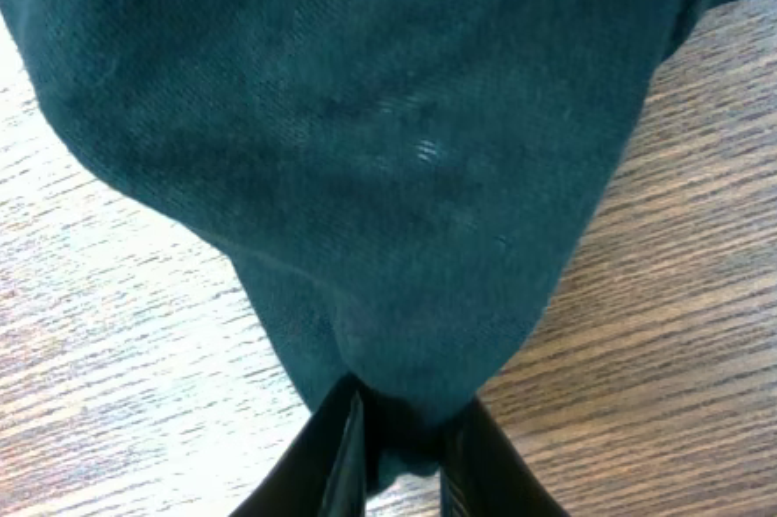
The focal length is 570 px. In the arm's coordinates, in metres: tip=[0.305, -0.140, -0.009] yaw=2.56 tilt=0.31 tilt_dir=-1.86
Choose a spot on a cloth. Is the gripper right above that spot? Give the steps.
Cloth: pixel (342, 62)
Where the gripper would land: (403, 389)
Error right in the image ≈ -0.007 m
Error up in the image ≈ 0.055 m
Image right, in the arm's axes = (cos(yaw), sin(yaw)) = (cos(2.56), sin(2.56)) = (-0.836, 0.549)
Image up, in the arm's axes = (-sin(yaw), cos(yaw)) = (-0.549, -0.836)
Move = error right × image right + error up × image up = -0.007 × (-0.836, 0.549) + 0.055 × (-0.549, -0.836) = (-0.024, -0.050) m
New position = tip + move = (0.305, -0.140) + (-0.024, -0.050) = (0.281, -0.190) m
Distance to move = √((-0.024)² + (-0.050)²) = 0.055 m
Lined up (within 0.02 m)? 0.055 ≥ 0.02, so no
